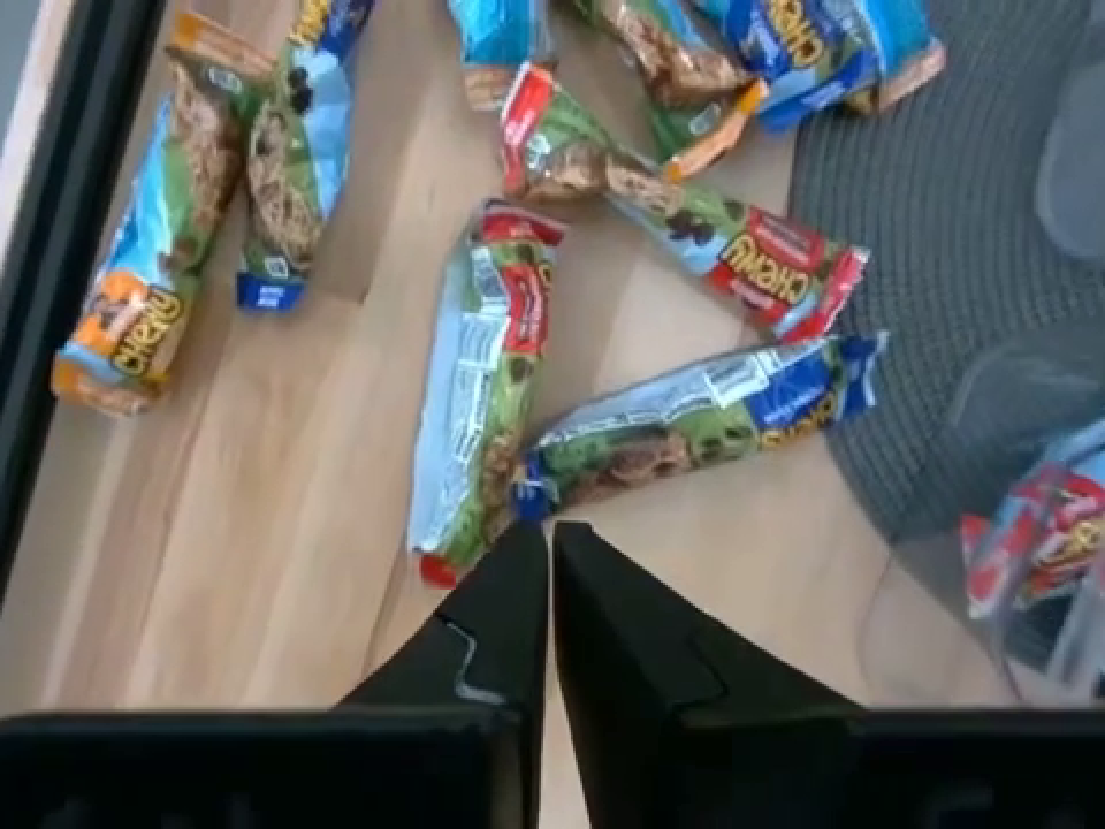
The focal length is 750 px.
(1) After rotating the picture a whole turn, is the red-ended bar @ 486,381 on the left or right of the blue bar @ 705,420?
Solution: left
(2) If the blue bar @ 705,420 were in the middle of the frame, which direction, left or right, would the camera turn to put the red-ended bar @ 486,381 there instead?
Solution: left
